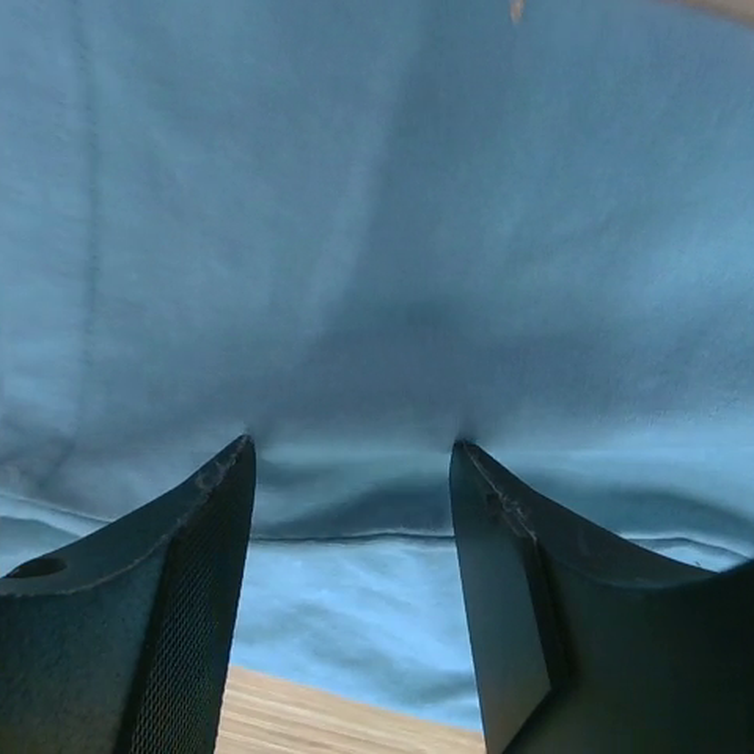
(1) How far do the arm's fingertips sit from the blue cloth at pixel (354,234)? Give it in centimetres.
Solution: 5.2 centimeters
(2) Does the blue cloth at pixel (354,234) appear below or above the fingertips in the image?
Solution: above
